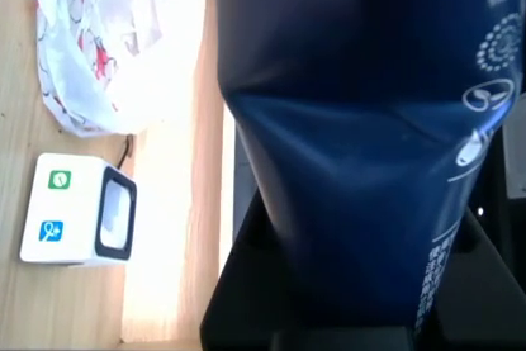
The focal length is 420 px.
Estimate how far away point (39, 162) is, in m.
0.346
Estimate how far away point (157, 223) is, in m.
0.709
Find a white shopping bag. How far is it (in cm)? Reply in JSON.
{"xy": [103, 19], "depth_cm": 54.7}
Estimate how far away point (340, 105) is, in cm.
5.2
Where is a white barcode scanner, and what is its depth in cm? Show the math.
Location: (79, 213)
Opposite edges: (75, 264), (84, 156)
Span in pixels = √((84 - 75)² + (264 - 156)²) = 108 px
Actual span ≈ 8.9 cm
Depth = focal length × actual span / span in pixels = 420 × 8.9 / 108 = 34.6 cm
